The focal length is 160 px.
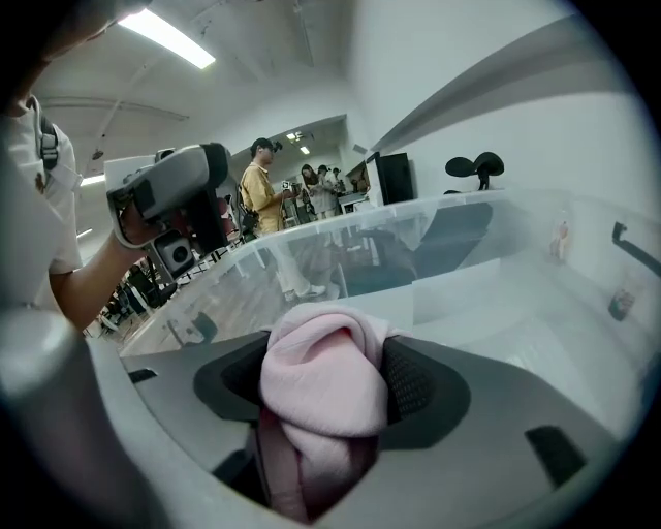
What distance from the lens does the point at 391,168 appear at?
1.302 metres

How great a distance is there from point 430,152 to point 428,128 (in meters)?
0.187

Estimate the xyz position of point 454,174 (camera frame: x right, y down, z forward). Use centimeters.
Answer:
(60.1, -40.0, 54.9)

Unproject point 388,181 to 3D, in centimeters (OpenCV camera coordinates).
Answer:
(61.3, -76.5, 136.1)

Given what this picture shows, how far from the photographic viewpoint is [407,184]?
1.361m

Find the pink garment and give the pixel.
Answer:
(321, 383)

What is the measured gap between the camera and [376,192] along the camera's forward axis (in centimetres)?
119.4

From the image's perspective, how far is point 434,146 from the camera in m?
0.873

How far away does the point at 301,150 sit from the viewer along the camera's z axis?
3.906 metres

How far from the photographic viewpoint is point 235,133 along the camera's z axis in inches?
79.80

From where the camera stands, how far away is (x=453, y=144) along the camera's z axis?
2.230ft

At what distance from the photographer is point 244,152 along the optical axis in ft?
7.472
